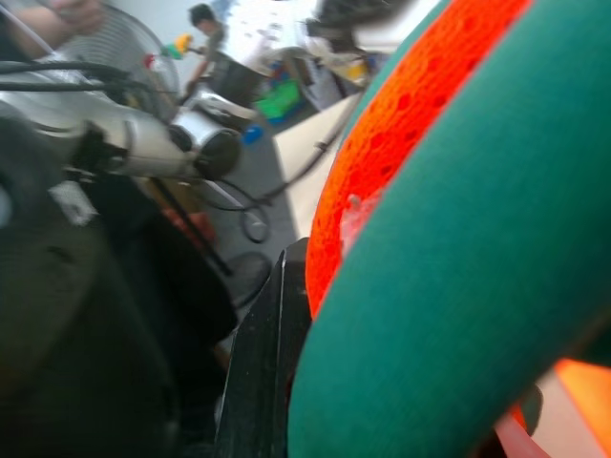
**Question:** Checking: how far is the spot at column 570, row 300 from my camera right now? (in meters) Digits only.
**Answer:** 0.041

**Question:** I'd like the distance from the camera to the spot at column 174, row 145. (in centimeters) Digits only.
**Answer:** 37.2

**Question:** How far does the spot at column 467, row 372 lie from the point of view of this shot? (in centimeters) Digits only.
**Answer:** 4.5

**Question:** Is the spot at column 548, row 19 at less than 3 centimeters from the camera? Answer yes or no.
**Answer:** no

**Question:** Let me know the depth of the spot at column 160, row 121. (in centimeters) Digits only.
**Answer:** 36.6

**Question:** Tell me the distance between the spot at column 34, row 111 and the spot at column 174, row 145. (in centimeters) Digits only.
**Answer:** 12.3

